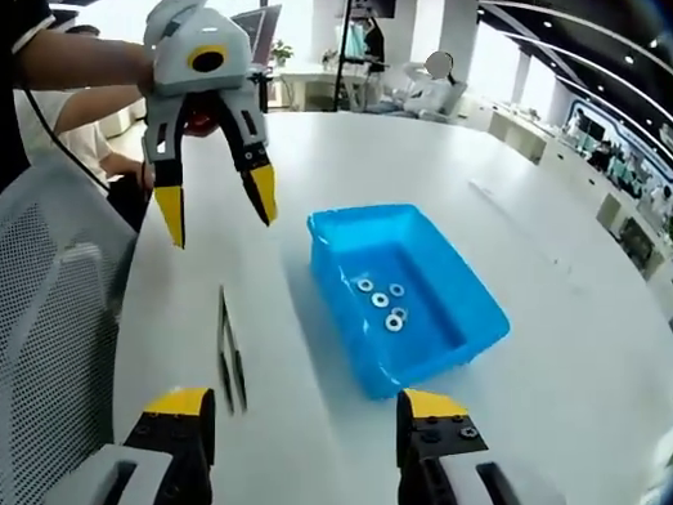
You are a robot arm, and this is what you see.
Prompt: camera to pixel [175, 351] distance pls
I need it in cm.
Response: Approximately 18.1 cm.

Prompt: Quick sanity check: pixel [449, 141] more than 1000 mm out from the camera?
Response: No.

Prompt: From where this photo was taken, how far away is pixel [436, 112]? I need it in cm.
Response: Approximately 192.1 cm.

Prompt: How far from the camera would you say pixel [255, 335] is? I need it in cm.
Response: Approximately 20.6 cm.

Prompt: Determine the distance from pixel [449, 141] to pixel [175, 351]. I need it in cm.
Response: Approximately 81.2 cm.

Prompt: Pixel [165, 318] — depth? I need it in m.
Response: Approximately 0.201 m.

